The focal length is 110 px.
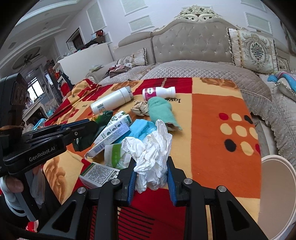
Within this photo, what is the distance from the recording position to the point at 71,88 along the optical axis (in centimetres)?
133.2

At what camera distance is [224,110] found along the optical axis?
10.48 inches

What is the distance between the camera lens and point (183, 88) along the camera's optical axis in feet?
1.37

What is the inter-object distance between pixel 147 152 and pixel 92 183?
130 mm

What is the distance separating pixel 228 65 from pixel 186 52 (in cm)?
58.2

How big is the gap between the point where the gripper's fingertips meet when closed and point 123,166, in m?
0.09

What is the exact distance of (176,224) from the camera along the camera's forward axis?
0.12 meters

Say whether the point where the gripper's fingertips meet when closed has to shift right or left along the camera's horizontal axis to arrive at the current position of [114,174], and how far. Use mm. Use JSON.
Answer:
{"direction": "left", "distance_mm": 60}

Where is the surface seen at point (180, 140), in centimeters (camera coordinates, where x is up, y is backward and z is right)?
(-2.0, -24.0, 6.7)

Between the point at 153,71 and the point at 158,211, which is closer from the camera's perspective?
the point at 158,211

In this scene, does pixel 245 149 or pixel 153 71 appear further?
pixel 153 71

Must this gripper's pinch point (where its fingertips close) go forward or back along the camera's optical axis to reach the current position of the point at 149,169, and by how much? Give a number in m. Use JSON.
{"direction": "back", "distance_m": 0.039}

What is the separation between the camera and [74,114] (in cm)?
54.4

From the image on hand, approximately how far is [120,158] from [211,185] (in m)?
0.17

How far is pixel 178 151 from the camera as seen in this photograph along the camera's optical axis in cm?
22.1

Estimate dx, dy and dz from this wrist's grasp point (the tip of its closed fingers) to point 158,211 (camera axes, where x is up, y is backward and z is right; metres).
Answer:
(-0.089, -0.016, 0.014)

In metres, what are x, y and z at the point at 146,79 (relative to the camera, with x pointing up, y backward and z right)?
(0.558, -1.130, -0.028)

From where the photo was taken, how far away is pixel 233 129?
0.21m

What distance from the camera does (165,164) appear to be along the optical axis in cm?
10.1

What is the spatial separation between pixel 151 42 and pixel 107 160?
6.019ft

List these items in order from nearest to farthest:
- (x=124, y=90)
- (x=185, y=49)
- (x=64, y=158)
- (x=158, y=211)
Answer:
1. (x=158, y=211)
2. (x=64, y=158)
3. (x=124, y=90)
4. (x=185, y=49)

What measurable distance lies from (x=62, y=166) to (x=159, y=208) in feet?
1.02

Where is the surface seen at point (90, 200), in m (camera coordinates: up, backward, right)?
(-0.048, -0.061, -0.041)

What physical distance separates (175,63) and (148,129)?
1234 mm

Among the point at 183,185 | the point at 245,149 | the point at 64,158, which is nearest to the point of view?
the point at 183,185

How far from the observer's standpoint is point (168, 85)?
0.47 m

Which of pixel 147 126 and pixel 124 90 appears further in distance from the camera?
pixel 124 90
